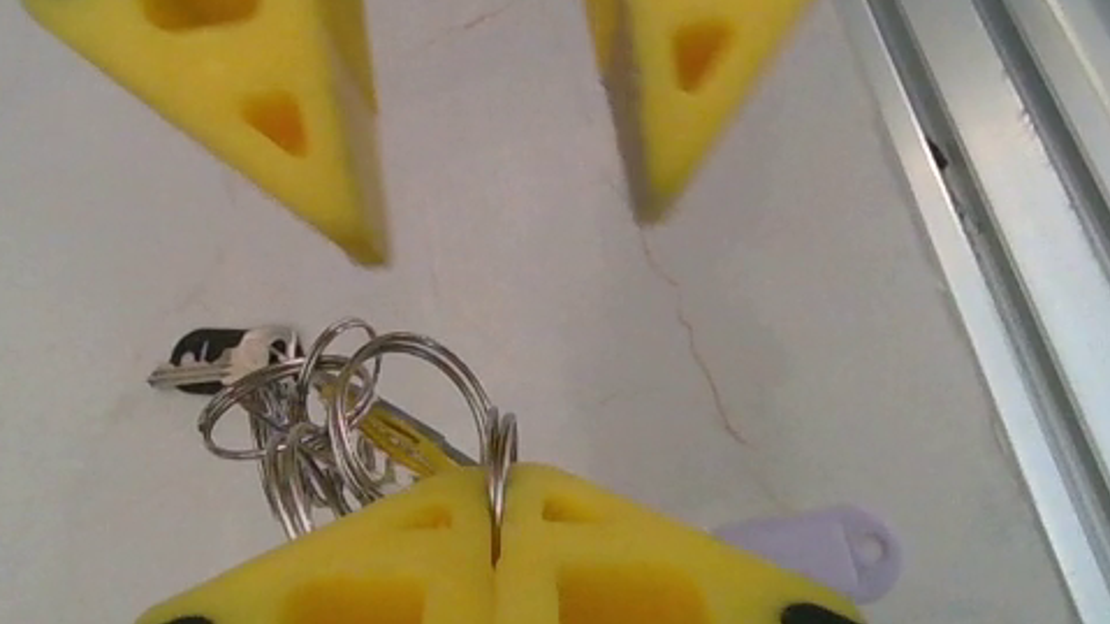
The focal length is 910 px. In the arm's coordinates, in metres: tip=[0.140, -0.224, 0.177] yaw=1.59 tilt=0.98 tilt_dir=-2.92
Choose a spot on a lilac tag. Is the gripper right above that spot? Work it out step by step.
Lilac tag: at (809, 543)
Where the gripper would land: (686, 608)
Gap right in the picture ≈ 0.033 m
Gap up in the picture ≈ 0.014 m
Picture right, in the arm's axes = (cos(yaw), sin(yaw)) = (cos(1.59), sin(1.59)) = (-0.019, 1.000)
Picture up, in the arm's axes = (-sin(yaw), cos(yaw)) = (-1.000, -0.019)
Move = gap right × picture right + gap up × picture up = 0.033 × (-0.019, 1.000) + 0.014 × (-1.000, -0.019) = (-0.015, 0.033) m
Goal = tip + move = (0.140, -0.224) + (-0.015, 0.033) = (0.125, -0.191) m
Distance to move = √((-0.015)² + 0.033²) = 0.036 m
Lined up (within 0.02 m)? 0.036 ≥ 0.02, so no
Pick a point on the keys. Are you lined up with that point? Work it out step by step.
Keys: at (218, 363)
Where the gripper would land: (686, 608)
Gap right in the picture ≈ -0.142 m
Gap up in the picture ≈ 0.076 m
Picture right, in the arm's axes = (cos(yaw), sin(yaw)) = (cos(1.59), sin(1.59)) = (-0.019, 1.000)
Picture up, in the arm's axes = (-sin(yaw), cos(yaw)) = (-1.000, -0.019)
Move = gap right × picture right + gap up × picture up = -0.142 × (-0.019, 1.000) + 0.076 × (-1.000, -0.019) = (-0.073, -0.143) m
Goal = tip + move = (0.140, -0.224) + (-0.073, -0.143) = (0.067, -0.367) m
Distance to move = √((-0.073)² + (-0.143)²) = 0.161 m
Lined up (within 0.02 m)? 0.161 ≥ 0.02, so no
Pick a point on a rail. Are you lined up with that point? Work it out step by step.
Rail: at (1064, 86)
Where the gripper would land: (686, 608)
Gap right in the picture ≈ 0.125 m
Gap up in the picture ≈ 0.135 m
Picture right, in the arm's axes = (cos(yaw), sin(yaw)) = (cos(1.59), sin(1.59)) = (-0.019, 1.000)
Picture up, in the arm's axes = (-sin(yaw), cos(yaw)) = (-1.000, -0.019)
Move = gap right × picture right + gap up × picture up = 0.125 × (-0.019, 1.000) + 0.135 × (-1.000, -0.019) = (-0.137, 0.122) m
Goal = tip + move = (0.140, -0.224) + (-0.137, 0.122) = (0.003, -0.102) m
Distance to move = √((-0.137)² + 0.122²) = 0.183 m
Lined up (within 0.02 m)? 0.183 ≥ 0.02, so no
